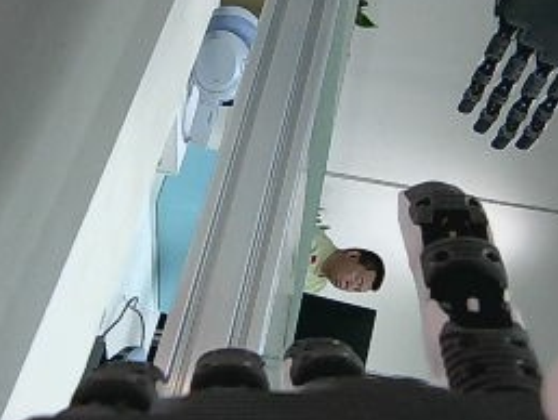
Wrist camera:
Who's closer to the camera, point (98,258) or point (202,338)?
Pretty sure it's point (202,338).
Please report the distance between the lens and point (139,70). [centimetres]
Estimated at 103.5 centimetres.
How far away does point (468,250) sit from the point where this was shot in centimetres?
24.5 centimetres or so.
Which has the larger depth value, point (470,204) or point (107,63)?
Point (107,63) is farther.
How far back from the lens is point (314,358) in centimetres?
Point (314,358) sits about 23.4 centimetres away.
